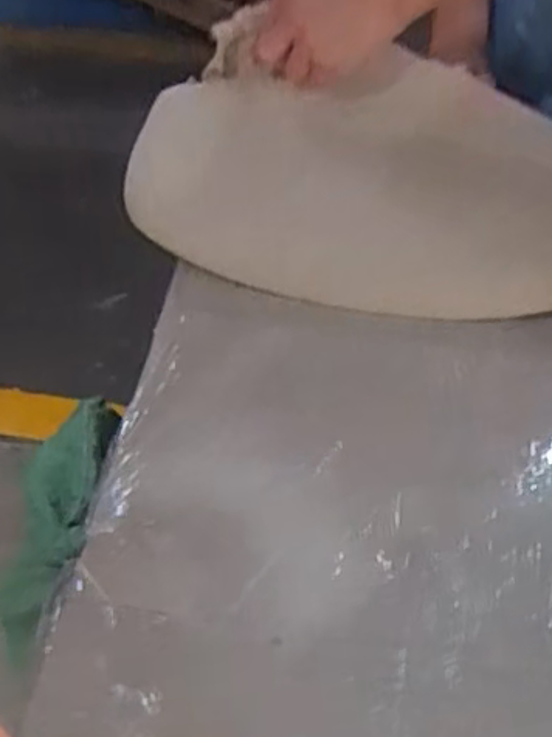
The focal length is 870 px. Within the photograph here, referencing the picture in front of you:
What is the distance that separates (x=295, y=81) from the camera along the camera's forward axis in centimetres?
86.3

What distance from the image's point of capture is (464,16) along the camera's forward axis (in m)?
0.877

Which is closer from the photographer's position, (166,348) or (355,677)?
(355,677)

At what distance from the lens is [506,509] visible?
64.5cm

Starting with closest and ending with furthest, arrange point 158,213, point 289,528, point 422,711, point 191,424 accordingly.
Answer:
point 422,711, point 289,528, point 191,424, point 158,213

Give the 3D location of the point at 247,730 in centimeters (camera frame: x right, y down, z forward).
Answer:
(-2.0, 24.4, 55.2)

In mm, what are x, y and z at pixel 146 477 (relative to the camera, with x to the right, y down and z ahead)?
(-104, 89, 694)

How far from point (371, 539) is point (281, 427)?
0.439ft

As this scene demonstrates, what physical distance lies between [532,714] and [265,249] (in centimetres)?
46.5

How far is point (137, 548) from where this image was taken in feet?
2.139

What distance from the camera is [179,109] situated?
2.899ft

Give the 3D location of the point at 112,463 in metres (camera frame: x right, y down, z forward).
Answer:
(-0.135, 0.080, 0.716)

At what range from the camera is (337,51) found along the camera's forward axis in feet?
2.794

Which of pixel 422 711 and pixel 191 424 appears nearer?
pixel 422 711

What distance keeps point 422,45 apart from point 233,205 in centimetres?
25.0

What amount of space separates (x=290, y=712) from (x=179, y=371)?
0.320 meters

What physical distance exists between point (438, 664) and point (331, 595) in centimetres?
9.4

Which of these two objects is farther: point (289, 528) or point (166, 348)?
point (166, 348)

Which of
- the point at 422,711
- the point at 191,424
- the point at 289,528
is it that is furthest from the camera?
the point at 191,424

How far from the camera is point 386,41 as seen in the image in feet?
2.844

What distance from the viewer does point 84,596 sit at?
0.625m

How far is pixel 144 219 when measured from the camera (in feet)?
2.719

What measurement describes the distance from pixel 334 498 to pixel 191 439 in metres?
0.131
